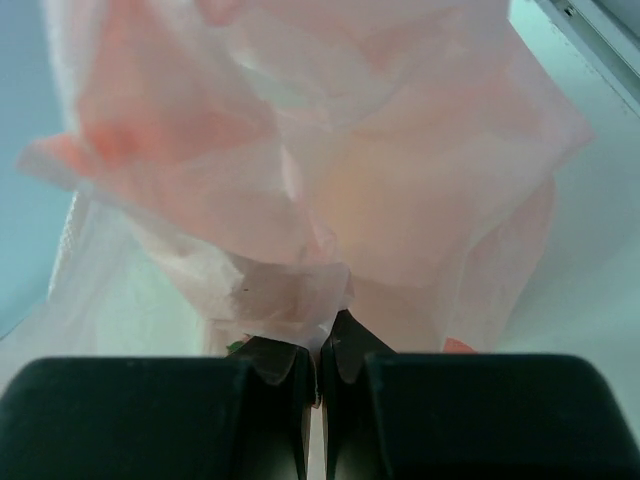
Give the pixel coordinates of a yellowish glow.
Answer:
(350, 200)

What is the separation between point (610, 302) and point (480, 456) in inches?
9.94

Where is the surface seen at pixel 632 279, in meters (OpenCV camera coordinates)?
(0.180, 0.023, 0.221)

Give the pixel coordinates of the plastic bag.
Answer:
[300, 180]

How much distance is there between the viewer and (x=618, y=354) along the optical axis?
21.7 centimetres

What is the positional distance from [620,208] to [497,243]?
10.6 cm

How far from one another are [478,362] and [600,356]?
24.5 cm

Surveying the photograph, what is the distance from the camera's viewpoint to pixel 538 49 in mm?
293

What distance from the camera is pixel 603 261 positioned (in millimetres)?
231

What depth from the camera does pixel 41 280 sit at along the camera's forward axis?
0.606 metres

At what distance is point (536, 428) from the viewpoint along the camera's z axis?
0.029 meters

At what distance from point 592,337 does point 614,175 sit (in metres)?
0.100

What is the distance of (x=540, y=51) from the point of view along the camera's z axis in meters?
0.291

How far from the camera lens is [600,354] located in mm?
221

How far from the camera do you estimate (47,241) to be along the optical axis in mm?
528

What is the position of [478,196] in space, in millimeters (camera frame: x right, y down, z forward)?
(78, -20, 188)

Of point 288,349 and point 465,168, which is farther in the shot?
point 465,168

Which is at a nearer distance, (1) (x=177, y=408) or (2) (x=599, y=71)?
(1) (x=177, y=408)
